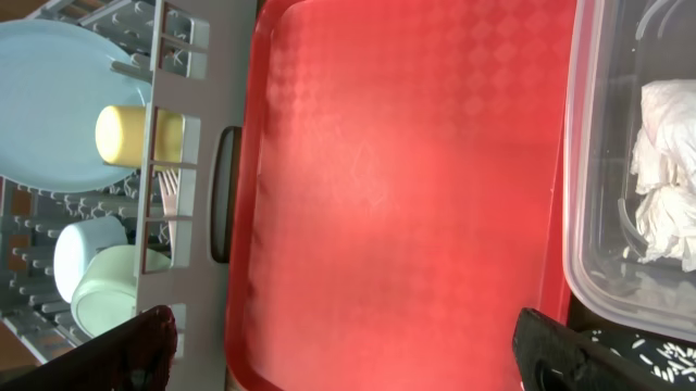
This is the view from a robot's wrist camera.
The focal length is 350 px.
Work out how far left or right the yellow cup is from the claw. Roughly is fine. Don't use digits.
Eight inches to the left.
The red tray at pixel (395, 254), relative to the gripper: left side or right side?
Right.
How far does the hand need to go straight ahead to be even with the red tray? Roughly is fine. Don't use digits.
Six inches.
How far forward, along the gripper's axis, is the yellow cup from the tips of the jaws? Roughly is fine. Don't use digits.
Ten inches.
